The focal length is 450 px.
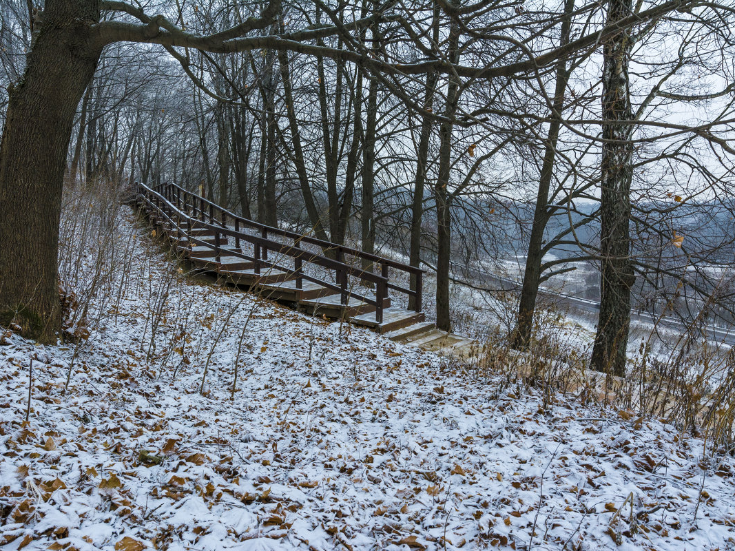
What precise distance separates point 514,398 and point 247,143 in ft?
54.6

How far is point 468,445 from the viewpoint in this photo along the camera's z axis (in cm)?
362

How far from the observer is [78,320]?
471 cm

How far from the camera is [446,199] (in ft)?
25.7

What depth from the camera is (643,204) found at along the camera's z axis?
26.5 ft

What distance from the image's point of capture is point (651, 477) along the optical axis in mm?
3121

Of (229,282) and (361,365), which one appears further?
(229,282)

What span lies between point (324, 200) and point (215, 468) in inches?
479

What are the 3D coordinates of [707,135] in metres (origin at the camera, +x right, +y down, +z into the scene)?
(2.42, -1.00, 3.27)

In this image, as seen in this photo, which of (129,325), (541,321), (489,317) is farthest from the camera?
(489,317)

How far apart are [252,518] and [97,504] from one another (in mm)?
806

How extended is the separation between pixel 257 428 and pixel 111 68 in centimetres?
2018

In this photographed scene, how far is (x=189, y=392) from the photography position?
4.32 meters

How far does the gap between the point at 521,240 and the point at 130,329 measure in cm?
762

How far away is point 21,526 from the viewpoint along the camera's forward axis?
1.99 m

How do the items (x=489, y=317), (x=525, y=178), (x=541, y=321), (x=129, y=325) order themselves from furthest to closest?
(x=489, y=317)
(x=525, y=178)
(x=541, y=321)
(x=129, y=325)

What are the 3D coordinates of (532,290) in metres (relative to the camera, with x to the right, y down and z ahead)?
(3.63, 0.33, 9.95)

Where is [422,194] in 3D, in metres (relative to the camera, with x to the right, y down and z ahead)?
(1.32, -1.95, 10.81)

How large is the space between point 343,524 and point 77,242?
24.3 feet

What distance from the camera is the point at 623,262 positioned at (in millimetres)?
6970

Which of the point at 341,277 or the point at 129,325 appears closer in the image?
the point at 129,325

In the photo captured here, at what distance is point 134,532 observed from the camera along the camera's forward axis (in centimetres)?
218

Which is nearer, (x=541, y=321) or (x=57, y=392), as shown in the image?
(x=57, y=392)
